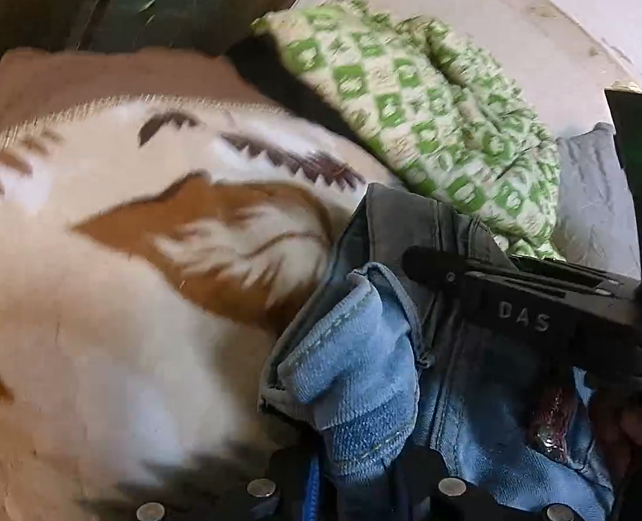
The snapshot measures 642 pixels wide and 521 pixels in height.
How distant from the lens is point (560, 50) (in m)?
0.692

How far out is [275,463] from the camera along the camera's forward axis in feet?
0.275

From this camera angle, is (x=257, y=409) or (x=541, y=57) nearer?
(x=257, y=409)

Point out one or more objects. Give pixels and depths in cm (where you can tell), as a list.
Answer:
- pants (352,388): 8.8 cm
- cream blanket (59,335)

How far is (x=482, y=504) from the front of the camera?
2.29 inches

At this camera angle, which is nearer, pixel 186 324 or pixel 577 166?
pixel 186 324

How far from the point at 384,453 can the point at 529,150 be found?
0.501m

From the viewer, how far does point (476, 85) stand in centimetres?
46.9

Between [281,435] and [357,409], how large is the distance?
3.8 centimetres

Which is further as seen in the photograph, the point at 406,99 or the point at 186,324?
the point at 406,99

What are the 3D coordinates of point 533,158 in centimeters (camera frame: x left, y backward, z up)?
(-29.3, -43.3, 15.8)

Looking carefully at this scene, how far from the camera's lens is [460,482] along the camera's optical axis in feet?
0.222

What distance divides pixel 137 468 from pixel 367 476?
0.066 meters

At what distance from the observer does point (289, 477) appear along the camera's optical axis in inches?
3.04

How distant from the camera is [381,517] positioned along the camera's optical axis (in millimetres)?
85

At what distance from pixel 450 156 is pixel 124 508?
426 millimetres

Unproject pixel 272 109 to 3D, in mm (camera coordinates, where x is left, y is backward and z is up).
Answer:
(50, -341, 155)

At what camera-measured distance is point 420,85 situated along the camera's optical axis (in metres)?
0.389
